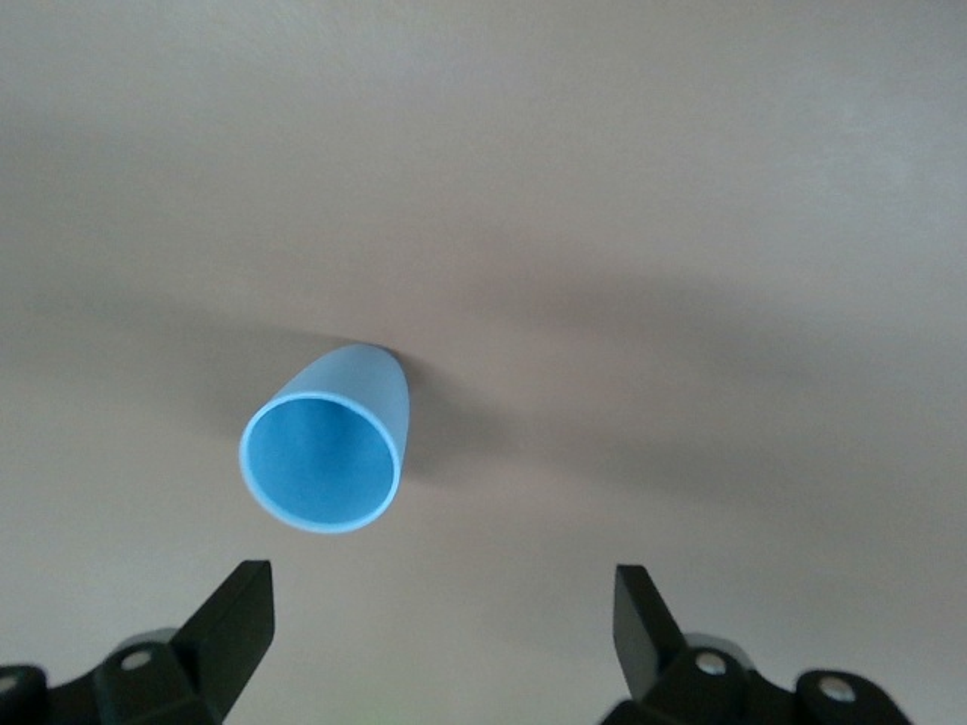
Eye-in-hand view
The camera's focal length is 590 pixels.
Width across the light-blue cup, please. Report lengths in metres. Return JSON.
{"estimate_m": 0.102}

